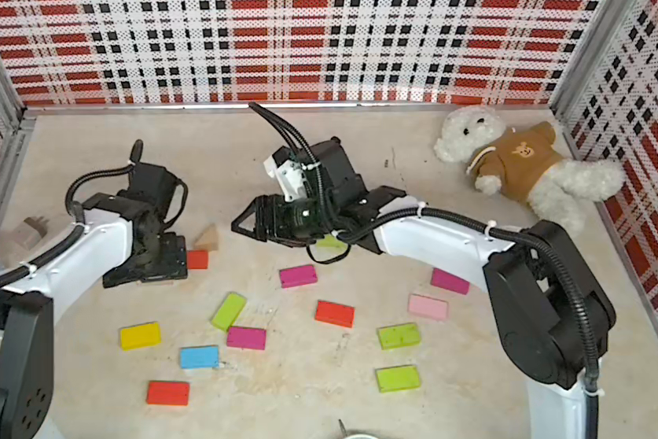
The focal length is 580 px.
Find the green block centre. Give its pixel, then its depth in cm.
(231, 307), 94.1 cm
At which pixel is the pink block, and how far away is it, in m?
(428, 308), 0.946 m
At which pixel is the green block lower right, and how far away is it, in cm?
(401, 335), 90.3 cm
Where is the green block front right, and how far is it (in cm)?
(390, 379), 87.0 cm
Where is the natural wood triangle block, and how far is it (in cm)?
(209, 237), 101.2 cm
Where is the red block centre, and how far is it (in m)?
(325, 311), 0.939 m
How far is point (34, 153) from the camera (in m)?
1.178
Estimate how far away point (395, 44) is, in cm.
117.9
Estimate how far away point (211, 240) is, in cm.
101.7
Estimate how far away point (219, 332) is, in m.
0.924
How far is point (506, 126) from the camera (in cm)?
108.1
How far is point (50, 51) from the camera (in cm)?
116.9
